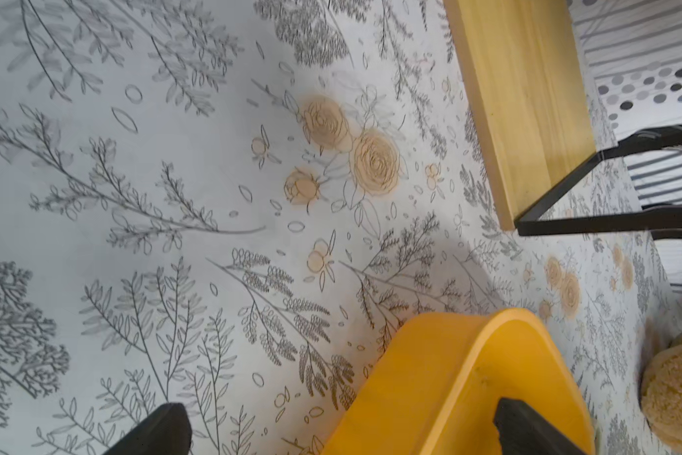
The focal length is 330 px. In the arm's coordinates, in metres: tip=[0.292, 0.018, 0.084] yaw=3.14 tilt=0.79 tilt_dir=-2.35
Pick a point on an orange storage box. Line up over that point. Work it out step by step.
Orange storage box: pixel (413, 445)
Spot straight below the gripper: (242, 349)
Error right in the image ≈ 0.047 m
Error up in the image ≈ -0.028 m
Image right, in the arm's axes = (cos(yaw), sin(yaw)) = (cos(3.14), sin(3.14)) = (-1.000, 0.002)
Image up, in the arm's axes = (-sin(yaw), cos(yaw)) = (-0.002, -1.000)
Move = error right × image right + error up × image up = 0.047 × (-1.000, 0.002) + (-0.028) × (-0.002, -1.000) = (-0.047, 0.028) m
New position = tip + move = (0.292, 0.018) + (-0.047, 0.028) = (0.245, 0.046) m
Distance to move = √((-0.047)² + 0.028²) = 0.055 m
Lined up before moving (within 0.02 m)? 0.055 ≥ 0.02, so no
